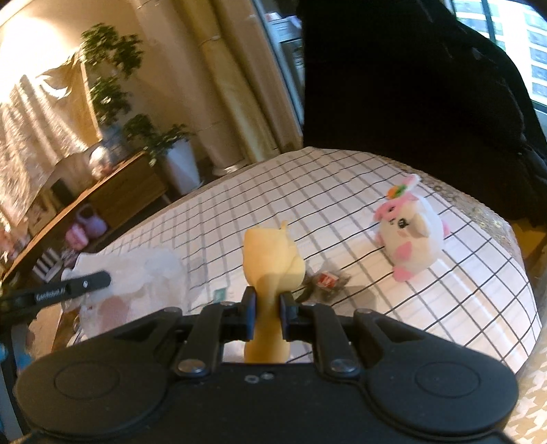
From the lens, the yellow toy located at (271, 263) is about 13 cm away.
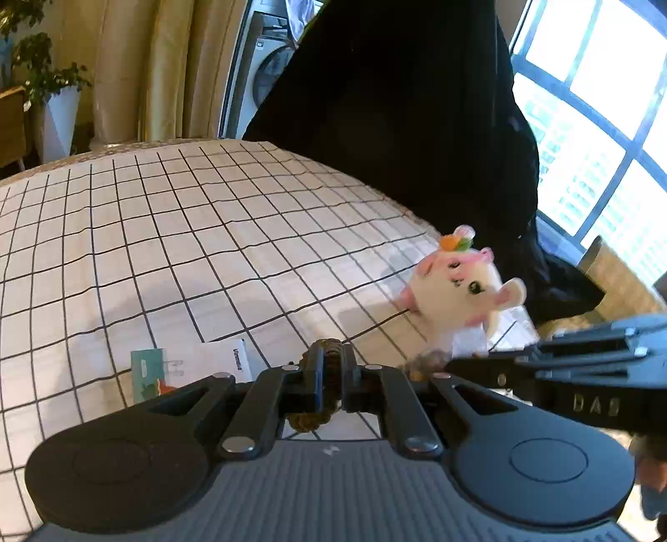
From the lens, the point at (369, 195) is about 51 cm away.
